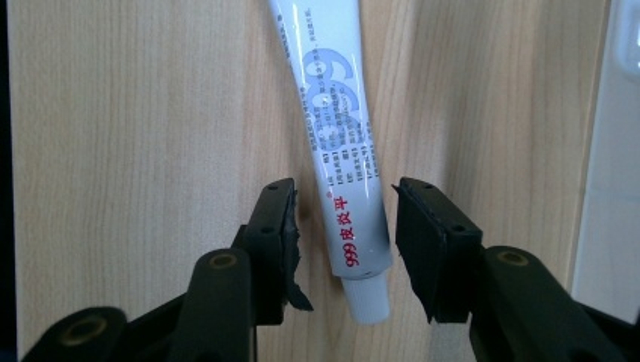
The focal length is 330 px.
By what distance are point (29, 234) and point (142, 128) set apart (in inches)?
2.33

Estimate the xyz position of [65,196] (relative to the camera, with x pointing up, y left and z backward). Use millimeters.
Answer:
(-6, 94, -120)

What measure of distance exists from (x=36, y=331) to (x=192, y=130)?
3.89 inches

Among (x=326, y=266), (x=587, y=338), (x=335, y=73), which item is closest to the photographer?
(x=587, y=338)

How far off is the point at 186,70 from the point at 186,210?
1.99 inches

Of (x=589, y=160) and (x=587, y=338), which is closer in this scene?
(x=587, y=338)

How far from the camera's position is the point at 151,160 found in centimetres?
11.9

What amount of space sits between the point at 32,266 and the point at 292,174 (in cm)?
10.4

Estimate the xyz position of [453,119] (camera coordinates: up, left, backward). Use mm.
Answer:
(22, -48, -117)

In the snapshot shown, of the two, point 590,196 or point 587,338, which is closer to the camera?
point 587,338

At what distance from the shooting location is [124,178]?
4.72 inches

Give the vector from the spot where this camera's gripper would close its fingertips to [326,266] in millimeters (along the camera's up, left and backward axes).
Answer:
(-25, 6, -10)

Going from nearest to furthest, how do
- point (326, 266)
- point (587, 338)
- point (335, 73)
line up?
point (587, 338), point (335, 73), point (326, 266)

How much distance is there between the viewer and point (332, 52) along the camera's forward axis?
100mm

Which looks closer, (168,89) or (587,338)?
(587,338)

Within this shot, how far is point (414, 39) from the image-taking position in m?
0.114

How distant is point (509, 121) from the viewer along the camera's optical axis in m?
0.117

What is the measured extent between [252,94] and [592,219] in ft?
0.435

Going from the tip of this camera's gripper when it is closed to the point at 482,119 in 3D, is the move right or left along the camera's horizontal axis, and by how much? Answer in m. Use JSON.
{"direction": "right", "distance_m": 0.050}

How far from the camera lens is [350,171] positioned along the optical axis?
3.98 inches

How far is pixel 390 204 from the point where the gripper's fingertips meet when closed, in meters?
0.018

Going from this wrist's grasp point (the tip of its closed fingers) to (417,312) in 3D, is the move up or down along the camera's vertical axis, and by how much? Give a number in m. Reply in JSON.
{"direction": "down", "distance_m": 0.043}

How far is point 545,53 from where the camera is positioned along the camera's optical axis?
11.5cm

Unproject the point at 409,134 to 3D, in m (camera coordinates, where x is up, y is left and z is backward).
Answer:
(0.017, -0.032, -0.118)

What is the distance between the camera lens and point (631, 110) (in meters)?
0.116

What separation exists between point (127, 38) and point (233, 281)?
101 millimetres

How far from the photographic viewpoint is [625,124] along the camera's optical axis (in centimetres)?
11.7
